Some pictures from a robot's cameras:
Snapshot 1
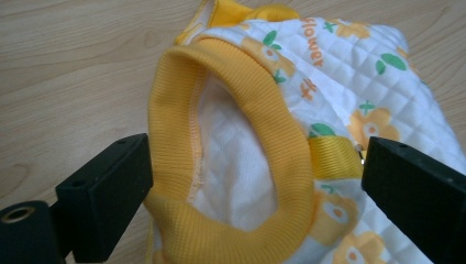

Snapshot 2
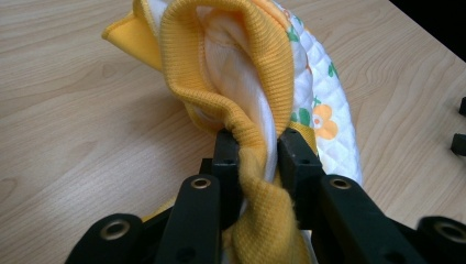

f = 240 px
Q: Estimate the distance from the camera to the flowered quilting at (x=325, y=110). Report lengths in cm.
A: 13.1cm.
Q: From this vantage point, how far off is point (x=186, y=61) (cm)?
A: 10.0cm.
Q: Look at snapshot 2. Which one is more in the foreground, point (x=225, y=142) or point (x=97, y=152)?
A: Point (x=225, y=142).
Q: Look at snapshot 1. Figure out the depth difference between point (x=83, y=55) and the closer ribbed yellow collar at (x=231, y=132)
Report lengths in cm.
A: 3.7cm.
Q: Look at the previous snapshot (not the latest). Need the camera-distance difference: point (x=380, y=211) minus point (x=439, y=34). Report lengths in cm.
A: -8.5cm.
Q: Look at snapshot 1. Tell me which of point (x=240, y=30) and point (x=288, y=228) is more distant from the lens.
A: Point (x=240, y=30).
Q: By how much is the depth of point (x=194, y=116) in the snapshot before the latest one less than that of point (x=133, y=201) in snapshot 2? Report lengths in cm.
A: 4.0cm.
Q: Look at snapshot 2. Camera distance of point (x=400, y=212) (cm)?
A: 20.6cm.
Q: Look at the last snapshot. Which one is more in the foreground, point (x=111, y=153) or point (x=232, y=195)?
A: Point (x=232, y=195).
